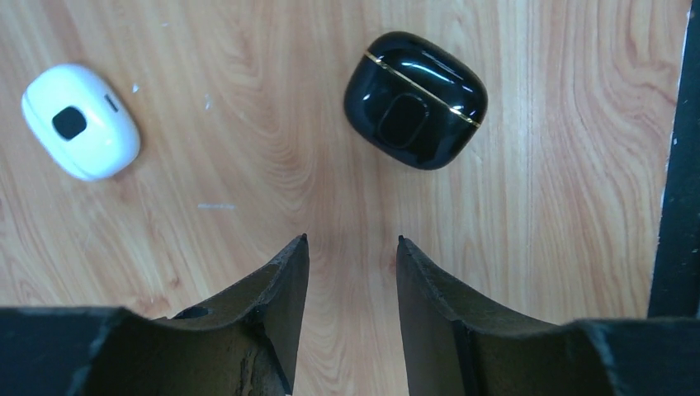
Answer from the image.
From the image, the width of the closed black charging case at pixel column 415, row 99 is estimated at 2.0 inches.
The camera sees the closed white charging case at pixel column 80, row 121 at a depth of 6.5 inches.
The straight-line distance between the closed black charging case at pixel column 415, row 99 and the closed white charging case at pixel column 80, row 121 is 6.1 inches.
